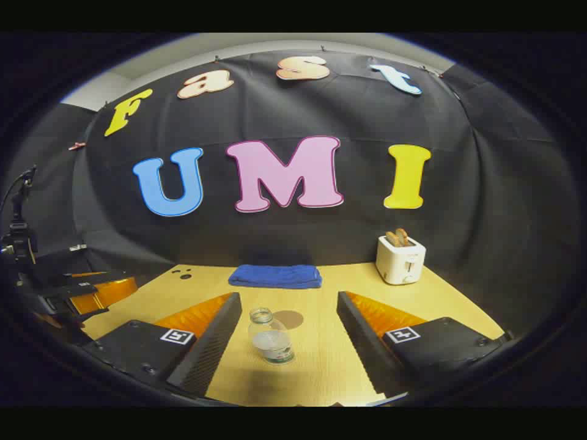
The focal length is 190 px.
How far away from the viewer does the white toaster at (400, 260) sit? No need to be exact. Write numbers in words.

fifty-two centimetres

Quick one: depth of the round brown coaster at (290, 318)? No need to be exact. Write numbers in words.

forty-six centimetres

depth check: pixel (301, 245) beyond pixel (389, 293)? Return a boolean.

true

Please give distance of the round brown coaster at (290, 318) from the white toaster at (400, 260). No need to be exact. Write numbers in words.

forty-one centimetres

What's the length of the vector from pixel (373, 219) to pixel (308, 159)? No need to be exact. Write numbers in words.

thirty-four centimetres

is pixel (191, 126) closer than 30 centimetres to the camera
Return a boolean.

false

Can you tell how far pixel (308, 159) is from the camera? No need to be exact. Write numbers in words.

fifty-six centimetres

